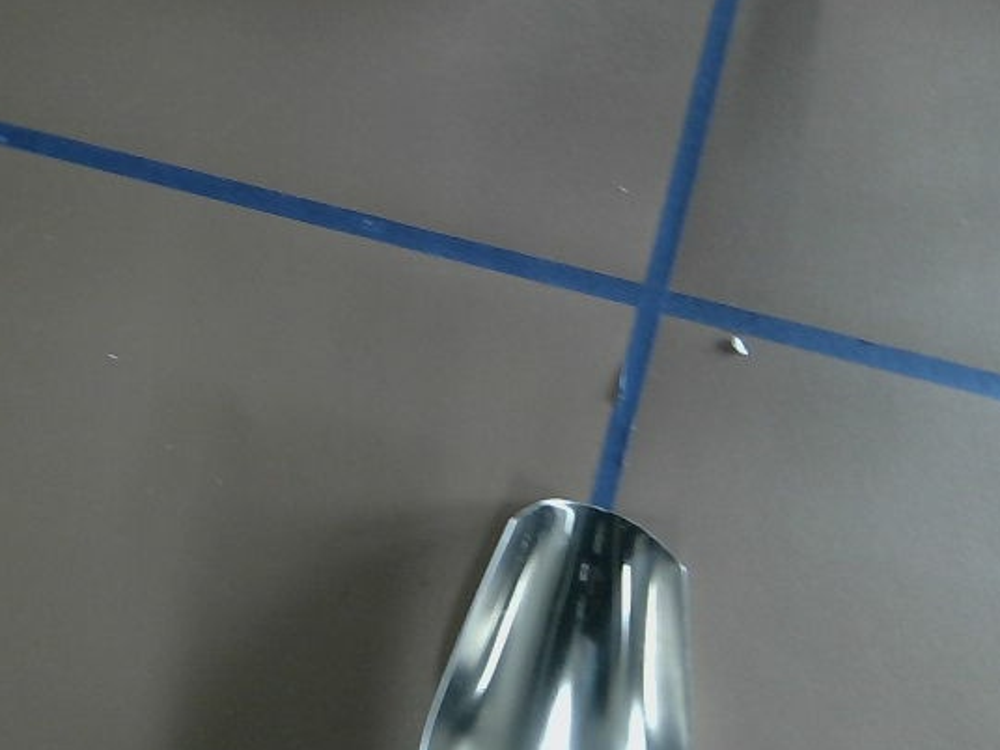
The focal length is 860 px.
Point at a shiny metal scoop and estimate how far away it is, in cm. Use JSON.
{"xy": [555, 741], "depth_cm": 33.0}
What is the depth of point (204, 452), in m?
0.365
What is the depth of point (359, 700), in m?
0.356
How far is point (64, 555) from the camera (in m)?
0.365
